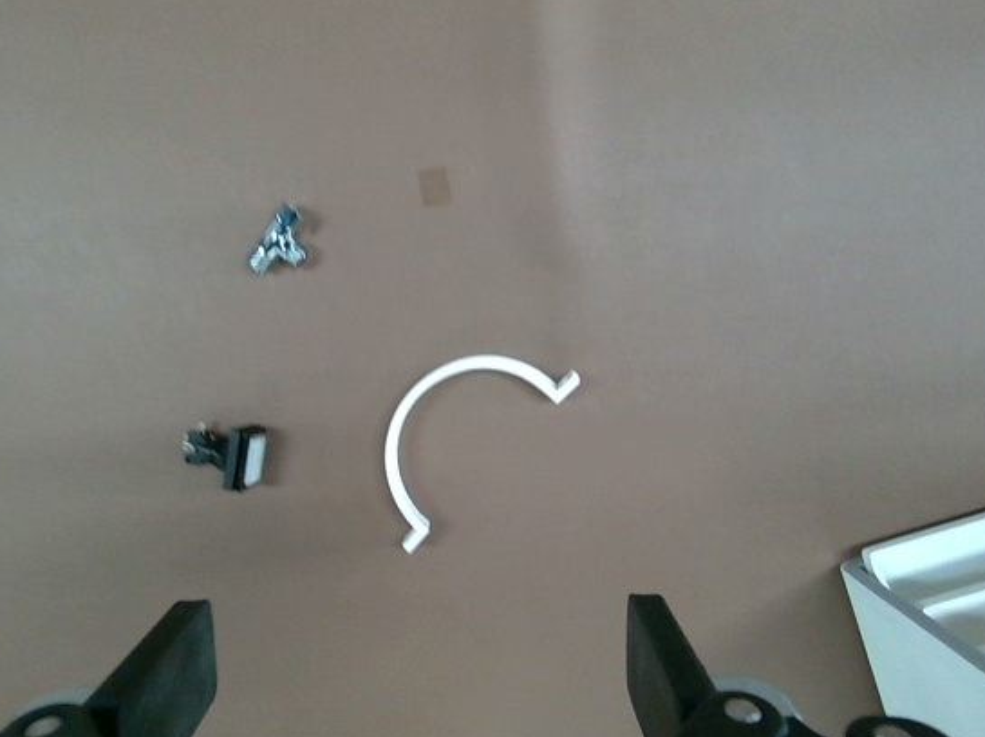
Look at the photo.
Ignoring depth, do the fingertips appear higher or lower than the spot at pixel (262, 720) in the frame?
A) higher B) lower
A)
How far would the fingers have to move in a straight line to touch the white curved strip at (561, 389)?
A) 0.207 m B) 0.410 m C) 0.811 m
B)
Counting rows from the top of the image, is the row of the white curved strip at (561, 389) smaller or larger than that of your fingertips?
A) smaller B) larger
A)
